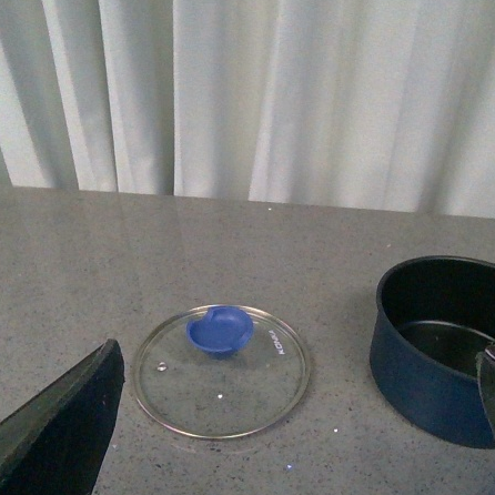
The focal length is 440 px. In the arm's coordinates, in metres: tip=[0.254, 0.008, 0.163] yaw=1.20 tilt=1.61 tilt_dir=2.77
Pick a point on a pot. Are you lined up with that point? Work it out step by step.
Pot: pixel (445, 307)
Spot straight below the gripper: below the image
Gap right in the image ≈ 0.198 m
Gap up in the image ≈ 0.314 m
Image right, in the arm's axes = (cos(yaw), sin(yaw)) = (cos(1.20), sin(1.20)) = (0.362, 0.932)
Image up, in the arm's axes = (-sin(yaw), cos(yaw)) = (-0.932, 0.362)
Move = gap right · image right + gap up · image up = 0.198 · (0.362, 0.932) + 0.314 · (-0.932, 0.362) = (-0.221, 0.298) m
Target = tip + move = (0.254, 0.008) + (-0.221, 0.298) = (0.033, 0.306) m
Distance to move = √((-0.221)² + 0.298²) = 0.371 m
Lined up (within 0.02 m)? 0.371 ≥ 0.02, so no
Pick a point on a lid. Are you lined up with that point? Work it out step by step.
Lid: pixel (205, 385)
Spot straight below the gripper: below the image
Gap right in the image ≈ -0.049 m
Gap up in the image ≈ 0.228 m
Image right, in the arm's axes = (cos(yaw), sin(yaw)) = (cos(1.20), sin(1.20)) = (0.362, 0.932)
Image up, in the arm's axes = (-sin(yaw), cos(yaw)) = (-0.932, 0.362)
Move = gap right · image right + gap up · image up = -0.049 · (0.362, 0.932) + 0.228 · (-0.932, 0.362) = (-0.230, 0.037) m
Target = tip + move = (0.254, 0.008) + (-0.230, 0.037) = (0.024, 0.045) m
Distance to move = √((-0.230)² + 0.037²) = 0.233 m
Lined up (within 0.02 m)? 0.233 ≥ 0.02, so no
